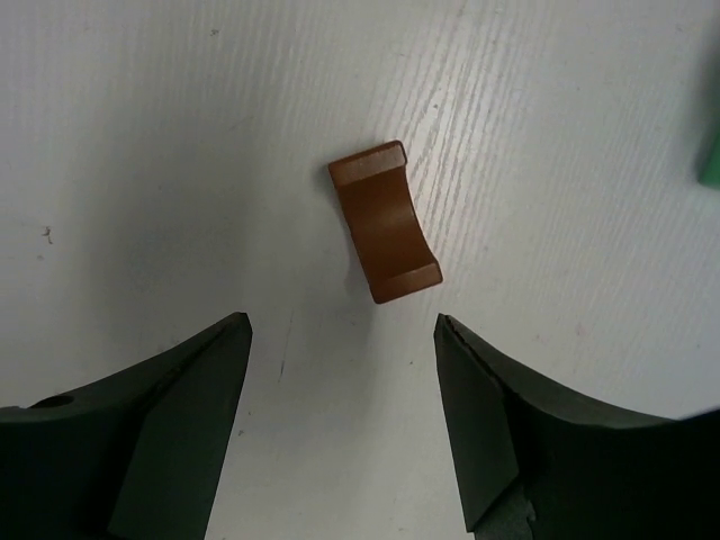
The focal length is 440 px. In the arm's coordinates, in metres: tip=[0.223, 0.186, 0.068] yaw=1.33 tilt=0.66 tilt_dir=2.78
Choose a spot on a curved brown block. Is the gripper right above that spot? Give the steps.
Curved brown block: at (401, 267)
Spot straight below the gripper: (335, 283)
Gap right in the image: about 0.026 m
Gap up in the image: about 0.013 m
Image right, in the arm's axes = (cos(yaw), sin(yaw)) = (cos(1.33), sin(1.33)) = (0.238, 0.971)
Image up, in the arm's axes = (-sin(yaw), cos(yaw)) = (-0.971, 0.238)
Move = gap right * image right + gap up * image up = 0.026 * (0.238, 0.971) + 0.013 * (-0.971, 0.238) = (-0.006, 0.028) m
Goal = tip + move = (0.223, 0.186) + (-0.006, 0.028) = (0.217, 0.214) m
Distance to move = sqrt((-0.006)^2 + 0.028^2) = 0.029 m
Lined up (within 0.02 m)? 0.029 >= 0.02, so no
